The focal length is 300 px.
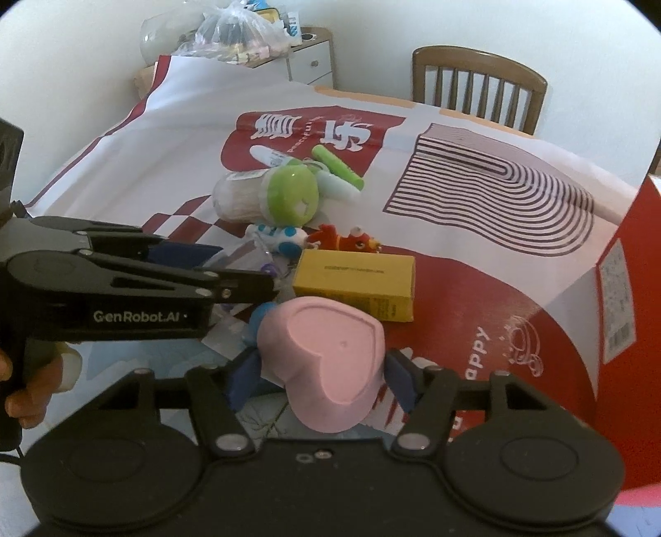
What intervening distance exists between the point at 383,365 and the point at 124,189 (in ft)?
1.332

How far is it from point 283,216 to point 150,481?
0.628 ft

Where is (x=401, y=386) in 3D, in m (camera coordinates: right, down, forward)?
(0.029, 0.039, 0.109)

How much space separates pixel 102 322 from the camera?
0.086 m

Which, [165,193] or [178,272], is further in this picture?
[165,193]

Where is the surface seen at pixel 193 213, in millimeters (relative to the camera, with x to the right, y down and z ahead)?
(-127, -67, 276)

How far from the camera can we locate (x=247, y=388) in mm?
107

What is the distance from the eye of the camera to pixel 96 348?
20.2 cm

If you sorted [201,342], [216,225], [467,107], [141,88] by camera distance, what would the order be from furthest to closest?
1. [467,107]
2. [141,88]
3. [216,225]
4. [201,342]

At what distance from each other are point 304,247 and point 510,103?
1034mm

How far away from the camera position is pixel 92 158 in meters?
0.458

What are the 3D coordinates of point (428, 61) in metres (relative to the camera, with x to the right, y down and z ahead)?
(0.332, -0.704, 0.751)

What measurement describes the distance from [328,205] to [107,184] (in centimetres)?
35.6

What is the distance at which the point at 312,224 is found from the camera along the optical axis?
25.9 centimetres

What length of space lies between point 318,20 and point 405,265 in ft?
3.860

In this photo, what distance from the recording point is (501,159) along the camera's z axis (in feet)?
0.907

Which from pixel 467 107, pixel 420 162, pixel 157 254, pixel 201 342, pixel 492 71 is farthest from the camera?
pixel 467 107

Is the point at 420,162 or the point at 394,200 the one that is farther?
the point at 420,162

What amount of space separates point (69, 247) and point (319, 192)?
19.0 centimetres

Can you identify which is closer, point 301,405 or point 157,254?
point 301,405

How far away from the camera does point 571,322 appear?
177mm

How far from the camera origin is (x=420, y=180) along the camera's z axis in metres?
0.281

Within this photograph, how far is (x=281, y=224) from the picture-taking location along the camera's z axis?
22.1cm
